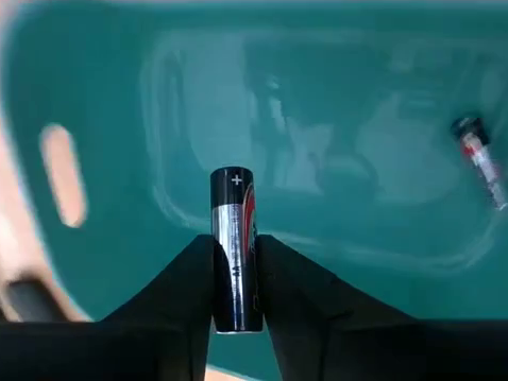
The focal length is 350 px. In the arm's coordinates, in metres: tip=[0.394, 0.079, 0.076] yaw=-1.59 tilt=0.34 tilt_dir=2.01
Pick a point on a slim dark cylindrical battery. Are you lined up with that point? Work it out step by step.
Slim dark cylindrical battery: at (237, 312)
Going straight down, the gripper lands at: (239, 253)
Error right in the image ≈ 0.005 m
Error up in the image ≈ 0.001 m
Image right, in the arm's axes = (cos(yaw), sin(yaw)) = (cos(-1.59), sin(-1.59)) = (-0.019, -1.000)
Image up, in the arm's axes = (-sin(yaw), cos(yaw)) = (1.000, -0.019)
Move = error right * image right + error up * image up = 0.005 * (-0.019, -1.000) + 0.001 * (1.000, -0.019) = (0.001, -0.005) m
New position = tip + move = (0.394, 0.079) + (0.001, -0.005) = (0.395, 0.074) m
Length of the move = sqrt(0.001^2 + (-0.005)^2) = 0.005 m
Lined up (within 0.02 m)? 0.005 < 0.02, so yes
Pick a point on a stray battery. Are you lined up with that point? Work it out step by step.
Stray battery: at (471, 135)
Going straight down, the gripper lands at: (239, 253)
Error right in the image ≈ 0.081 m
Error up in the image ≈ 0.023 m
Image right, in the arm's axes = (cos(yaw), sin(yaw)) = (cos(-1.59), sin(-1.59)) = (-0.019, -1.000)
Image up, in the arm's axes = (-sin(yaw), cos(yaw)) = (1.000, -0.019)
Move = error right * image right + error up * image up = 0.081 * (-0.019, -1.000) + 0.023 * (1.000, -0.019) = (0.021, -0.081) m
New position = tip + move = (0.394, 0.079) + (0.021, -0.081) = (0.415, -0.002) m
Length of the move = sqrt(0.021^2 + (-0.081)^2) = 0.084 m
Lined up (within 0.02 m)? 0.084 >= 0.02, so no
